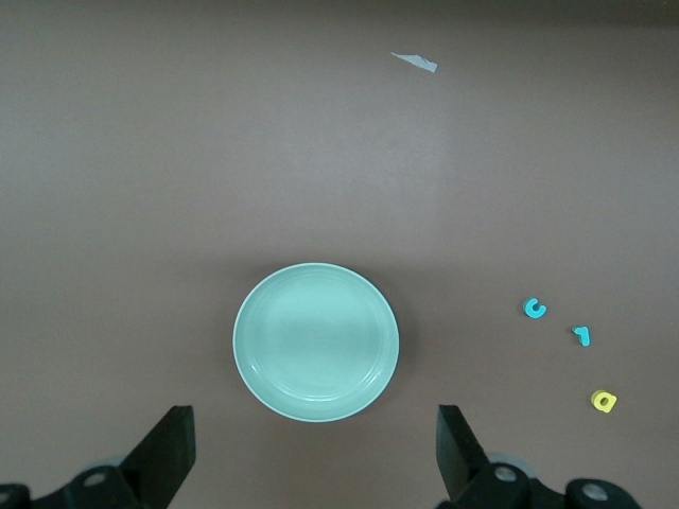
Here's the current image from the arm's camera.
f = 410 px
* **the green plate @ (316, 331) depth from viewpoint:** 20.1 inches
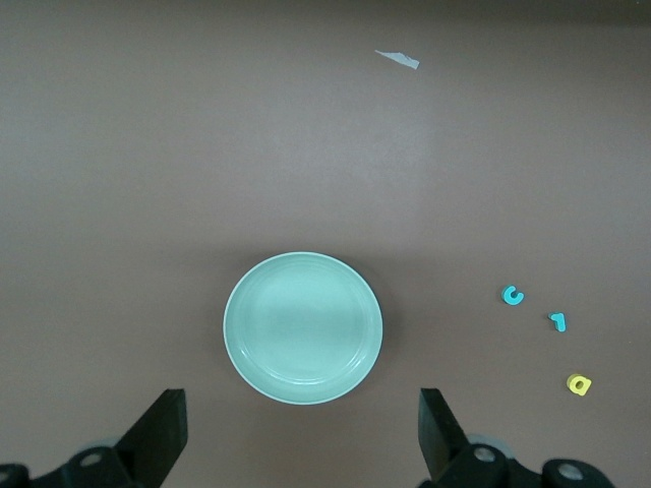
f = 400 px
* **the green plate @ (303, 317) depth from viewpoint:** 20.1 inches
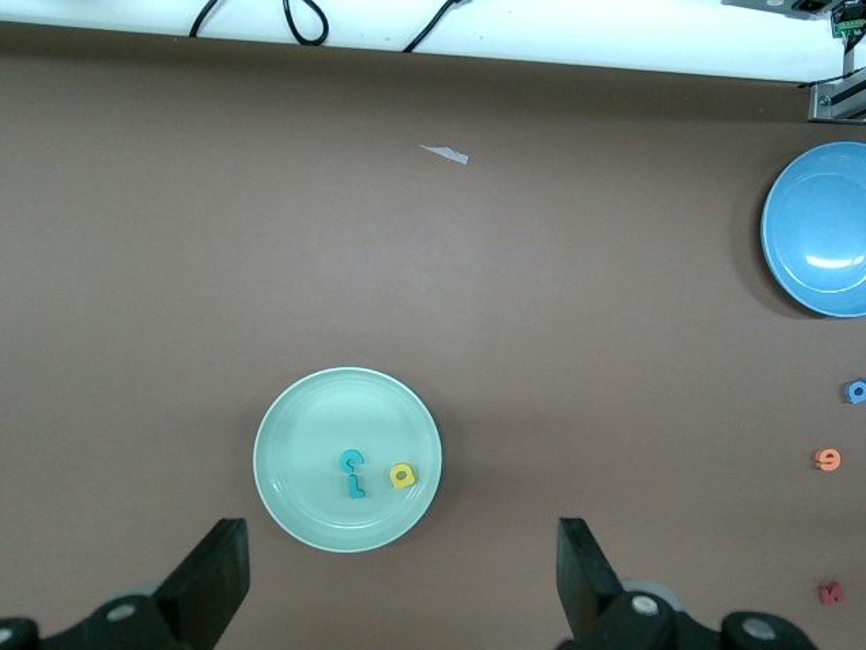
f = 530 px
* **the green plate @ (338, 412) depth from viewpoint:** 22.6 inches
